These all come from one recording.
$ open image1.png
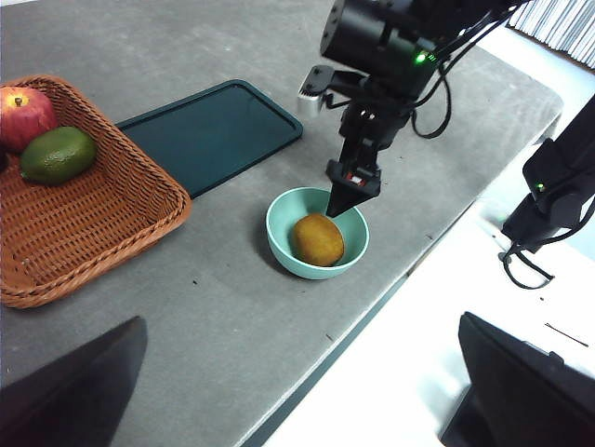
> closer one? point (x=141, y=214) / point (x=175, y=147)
point (x=141, y=214)
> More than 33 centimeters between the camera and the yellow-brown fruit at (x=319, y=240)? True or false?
true
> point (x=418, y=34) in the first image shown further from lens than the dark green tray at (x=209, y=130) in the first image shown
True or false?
false
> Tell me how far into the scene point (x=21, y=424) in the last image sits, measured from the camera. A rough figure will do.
8 centimeters
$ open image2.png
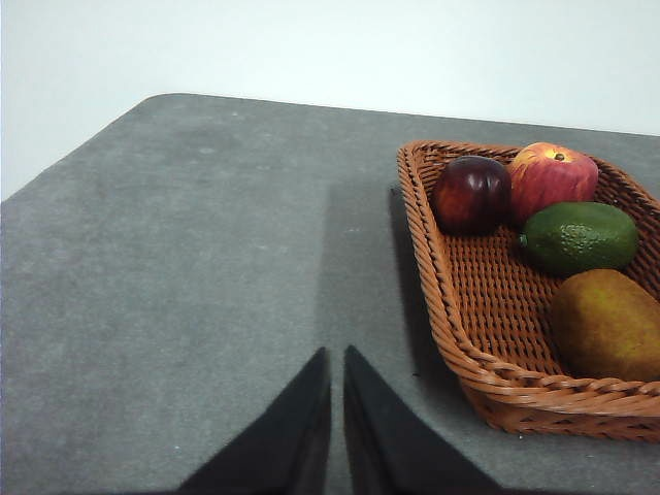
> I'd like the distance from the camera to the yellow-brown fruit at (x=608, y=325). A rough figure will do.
25 centimeters
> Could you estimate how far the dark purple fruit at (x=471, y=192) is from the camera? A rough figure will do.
36 centimeters
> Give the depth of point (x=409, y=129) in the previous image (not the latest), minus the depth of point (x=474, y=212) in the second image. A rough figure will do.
37 centimeters
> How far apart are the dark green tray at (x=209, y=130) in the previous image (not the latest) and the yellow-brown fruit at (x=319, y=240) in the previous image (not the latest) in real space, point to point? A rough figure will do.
26 centimeters
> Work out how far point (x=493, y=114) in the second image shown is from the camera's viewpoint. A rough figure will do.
72 centimeters
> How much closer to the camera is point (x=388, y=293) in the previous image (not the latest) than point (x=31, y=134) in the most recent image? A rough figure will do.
21 centimeters
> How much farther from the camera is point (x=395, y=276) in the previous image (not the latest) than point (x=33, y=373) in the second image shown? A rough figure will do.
28 centimeters
